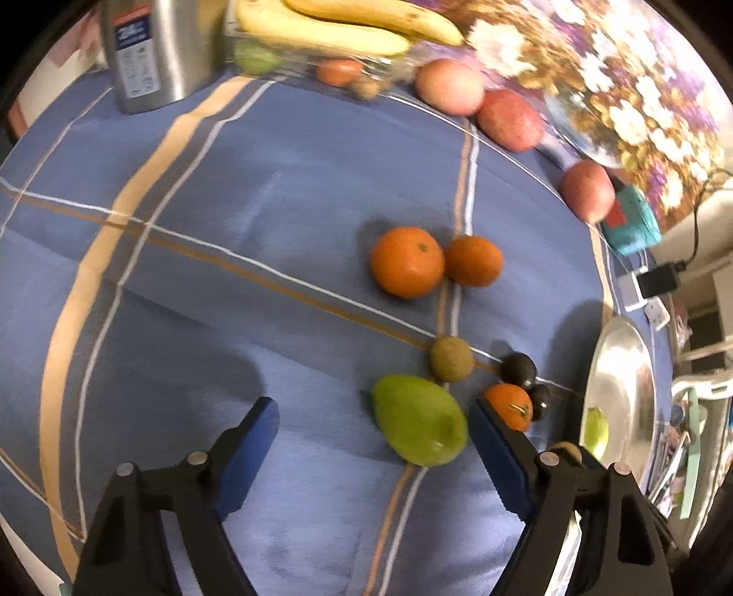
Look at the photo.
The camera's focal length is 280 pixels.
Q1. Would a 2 cm slot accommodate the orange at pixel column 408, row 263 widthwise? Reply YES or NO.
A1. NO

Q2. 5.3 cm of clearance, enough for the green fruit at pixel column 421, row 421? Reply YES or NO.
A2. YES

Q3. How far does the orange at pixel column 408, row 263 lie from the point of view of this shot (centimeters)? Tell me briefly.
A3. Somewhere near 13.8 cm.

Q4. Guess how far the green fruit at pixel column 421, row 421 is from the lens. In centimeters, please. Tell me briefly.
A4. Maybe 11.9 cm.

